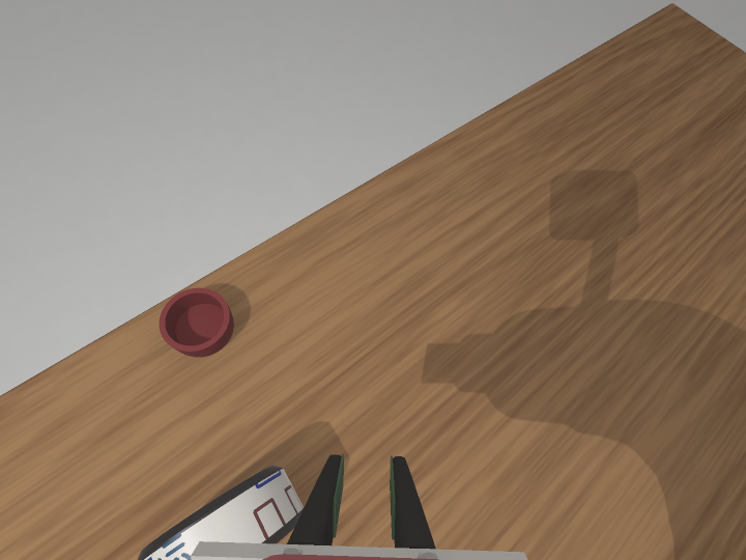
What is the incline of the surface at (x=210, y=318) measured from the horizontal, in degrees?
0

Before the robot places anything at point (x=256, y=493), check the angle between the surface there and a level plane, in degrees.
41

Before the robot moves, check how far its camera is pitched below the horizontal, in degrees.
64

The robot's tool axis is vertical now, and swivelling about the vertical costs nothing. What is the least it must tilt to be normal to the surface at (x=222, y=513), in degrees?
17

